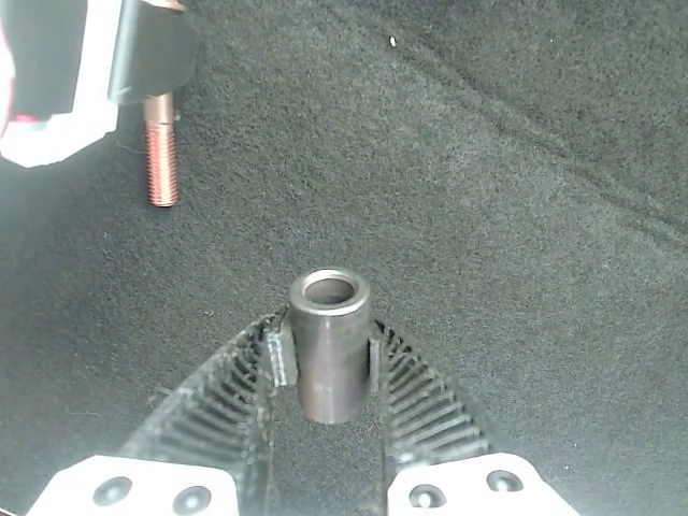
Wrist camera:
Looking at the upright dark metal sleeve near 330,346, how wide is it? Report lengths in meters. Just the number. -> 0.018
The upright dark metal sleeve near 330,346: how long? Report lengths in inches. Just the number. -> 1.6
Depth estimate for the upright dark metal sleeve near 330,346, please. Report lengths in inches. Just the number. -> 4.5
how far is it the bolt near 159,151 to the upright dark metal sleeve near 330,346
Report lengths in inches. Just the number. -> 4.3
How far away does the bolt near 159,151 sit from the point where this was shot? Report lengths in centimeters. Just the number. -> 17.8
